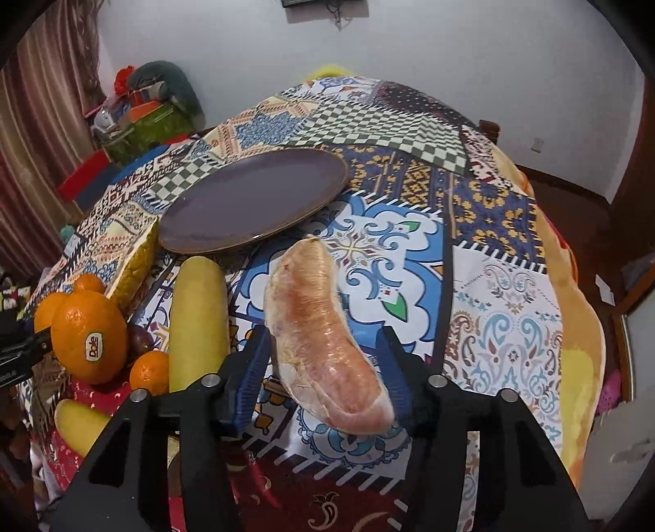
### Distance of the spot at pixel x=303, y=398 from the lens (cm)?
9.4cm

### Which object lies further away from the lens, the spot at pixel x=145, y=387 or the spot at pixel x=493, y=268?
the spot at pixel x=493, y=268

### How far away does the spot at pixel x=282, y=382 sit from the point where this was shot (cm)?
10.4cm

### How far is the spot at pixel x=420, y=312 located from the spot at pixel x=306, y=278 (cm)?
6.9cm

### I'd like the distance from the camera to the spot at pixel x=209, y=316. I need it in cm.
12.6cm

